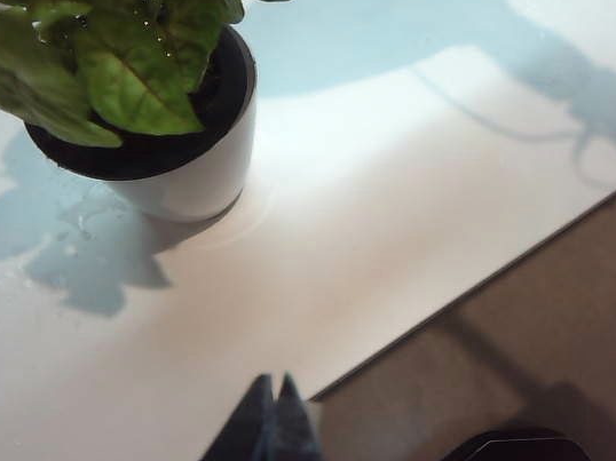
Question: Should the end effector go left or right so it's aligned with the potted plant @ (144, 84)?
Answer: Left, no doubt.

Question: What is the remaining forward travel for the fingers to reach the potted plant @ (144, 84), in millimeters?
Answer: 167 mm in the pointing direction.

